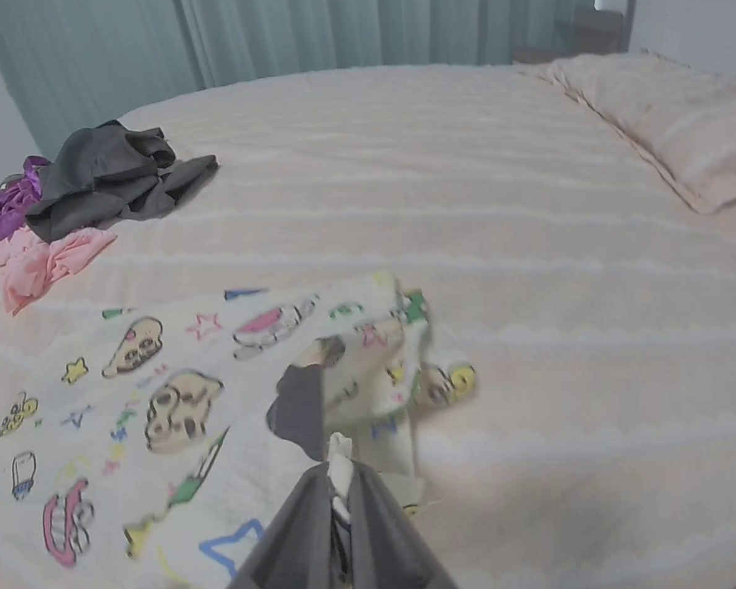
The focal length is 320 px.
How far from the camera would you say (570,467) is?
15.6cm

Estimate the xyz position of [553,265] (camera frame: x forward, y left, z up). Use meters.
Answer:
(0.262, -0.161, 0.025)

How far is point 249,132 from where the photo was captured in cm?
55.6

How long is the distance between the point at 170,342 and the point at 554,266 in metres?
0.31

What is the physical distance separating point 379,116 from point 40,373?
1.993 feet

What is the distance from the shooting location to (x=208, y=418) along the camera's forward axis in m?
0.14

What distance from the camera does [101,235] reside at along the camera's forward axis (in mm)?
342

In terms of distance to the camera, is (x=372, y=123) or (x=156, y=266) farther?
(x=372, y=123)

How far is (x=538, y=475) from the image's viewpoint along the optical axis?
0.16 metres

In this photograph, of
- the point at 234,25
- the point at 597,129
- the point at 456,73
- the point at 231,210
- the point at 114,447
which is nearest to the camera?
the point at 114,447

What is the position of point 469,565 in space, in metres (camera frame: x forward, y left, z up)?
(0.128, -0.054, -0.133)

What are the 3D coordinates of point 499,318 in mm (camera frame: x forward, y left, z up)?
(229, -97, -17)

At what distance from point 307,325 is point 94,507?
0.16 metres

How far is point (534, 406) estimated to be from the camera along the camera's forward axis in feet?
0.60

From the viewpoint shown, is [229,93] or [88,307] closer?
[88,307]

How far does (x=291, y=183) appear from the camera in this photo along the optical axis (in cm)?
38.5

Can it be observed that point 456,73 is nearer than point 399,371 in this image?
No

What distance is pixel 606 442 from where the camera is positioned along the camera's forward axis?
0.16 m

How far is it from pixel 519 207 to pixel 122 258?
44.8 centimetres

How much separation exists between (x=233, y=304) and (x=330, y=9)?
146.5 centimetres

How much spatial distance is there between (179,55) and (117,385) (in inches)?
69.39

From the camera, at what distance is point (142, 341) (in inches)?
7.40

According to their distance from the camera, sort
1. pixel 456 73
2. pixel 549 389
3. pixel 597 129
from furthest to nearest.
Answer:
pixel 456 73 > pixel 597 129 > pixel 549 389
